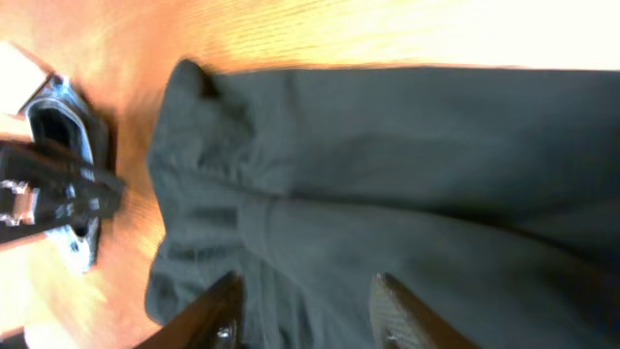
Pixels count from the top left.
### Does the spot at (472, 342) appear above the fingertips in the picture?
no

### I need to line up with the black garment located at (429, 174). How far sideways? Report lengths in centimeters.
right 6.7

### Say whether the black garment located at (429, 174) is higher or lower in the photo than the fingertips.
higher

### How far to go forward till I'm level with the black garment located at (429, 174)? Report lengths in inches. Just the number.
3.4

